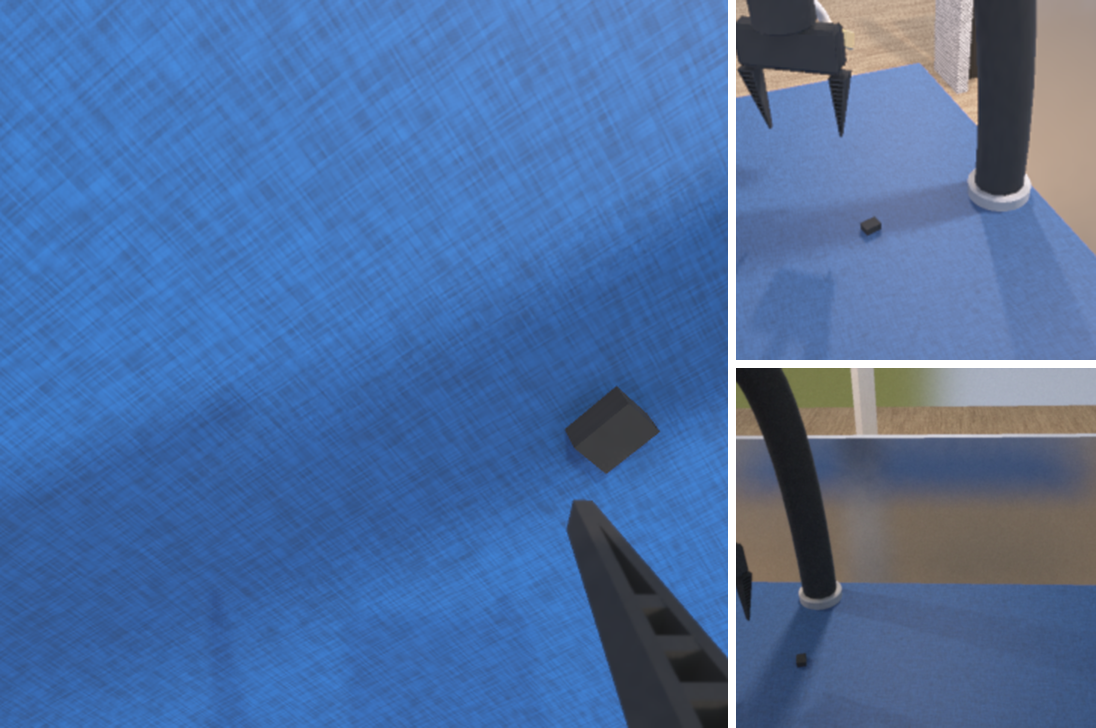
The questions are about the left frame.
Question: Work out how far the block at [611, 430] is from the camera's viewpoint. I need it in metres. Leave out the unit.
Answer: 0.220

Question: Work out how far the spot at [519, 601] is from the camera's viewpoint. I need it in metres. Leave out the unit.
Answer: 0.274

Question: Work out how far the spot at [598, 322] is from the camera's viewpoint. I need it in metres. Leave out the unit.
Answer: 0.213

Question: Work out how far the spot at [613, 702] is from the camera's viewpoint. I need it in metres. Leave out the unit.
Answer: 0.309

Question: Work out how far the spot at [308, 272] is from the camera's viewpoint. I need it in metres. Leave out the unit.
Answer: 0.202

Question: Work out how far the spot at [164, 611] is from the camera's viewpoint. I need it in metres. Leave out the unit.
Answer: 0.270

